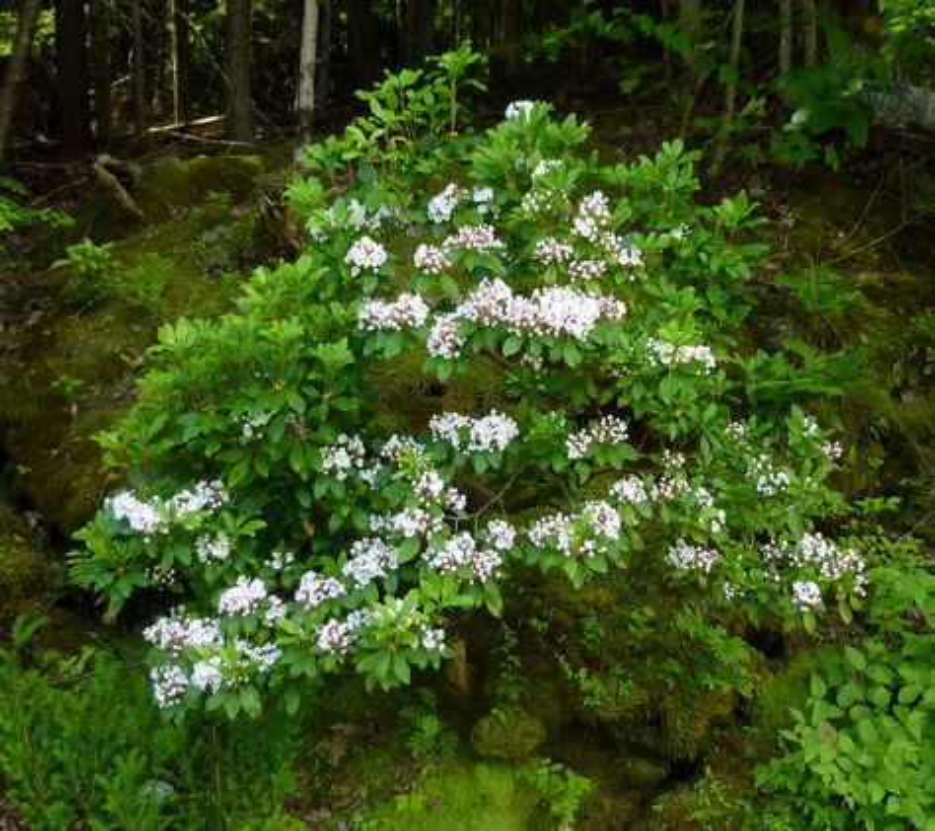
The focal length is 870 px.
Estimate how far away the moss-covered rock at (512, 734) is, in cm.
341.6
